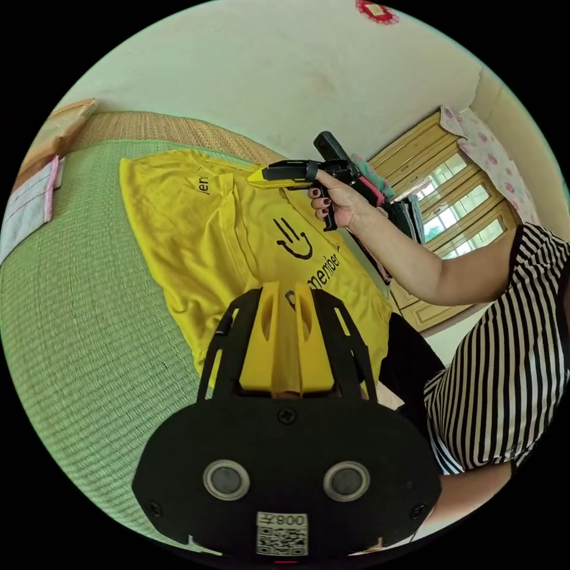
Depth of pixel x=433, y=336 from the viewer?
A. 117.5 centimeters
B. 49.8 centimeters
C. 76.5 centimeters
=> A
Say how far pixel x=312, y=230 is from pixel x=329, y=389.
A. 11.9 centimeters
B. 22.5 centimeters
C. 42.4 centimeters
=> C
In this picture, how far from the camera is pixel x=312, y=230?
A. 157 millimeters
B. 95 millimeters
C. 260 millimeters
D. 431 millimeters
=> D
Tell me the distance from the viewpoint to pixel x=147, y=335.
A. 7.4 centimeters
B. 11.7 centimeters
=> B
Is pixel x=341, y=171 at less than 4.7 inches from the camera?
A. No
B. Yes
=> A
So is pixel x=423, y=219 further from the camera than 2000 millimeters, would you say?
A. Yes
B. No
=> B
